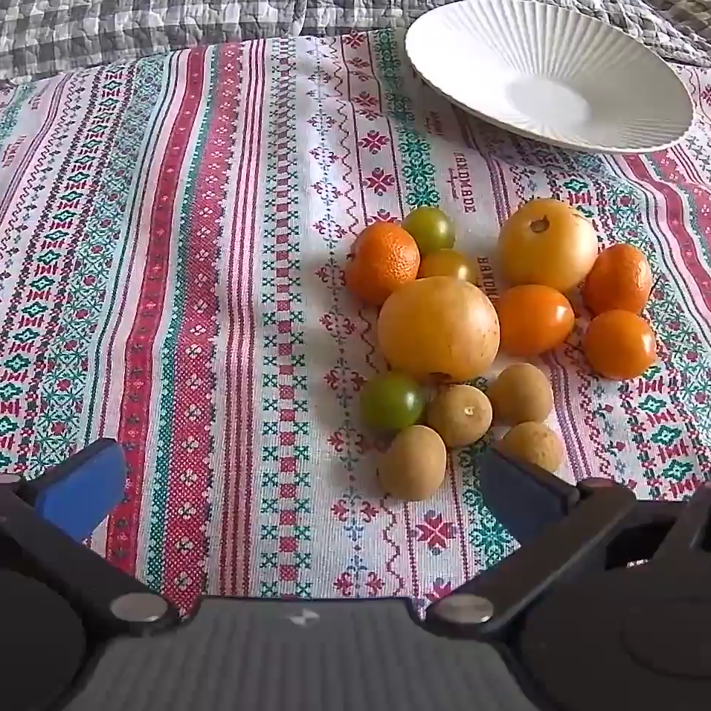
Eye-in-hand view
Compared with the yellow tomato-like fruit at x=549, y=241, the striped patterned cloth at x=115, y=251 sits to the left in the photo.
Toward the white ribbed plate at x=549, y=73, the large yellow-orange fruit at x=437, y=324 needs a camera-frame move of 14 centimeters to the right, 19 centimeters up and 16 centimeters forward.
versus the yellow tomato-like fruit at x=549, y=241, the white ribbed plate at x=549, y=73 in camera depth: farther
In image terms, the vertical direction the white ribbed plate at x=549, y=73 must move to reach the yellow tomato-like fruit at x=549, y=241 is down.
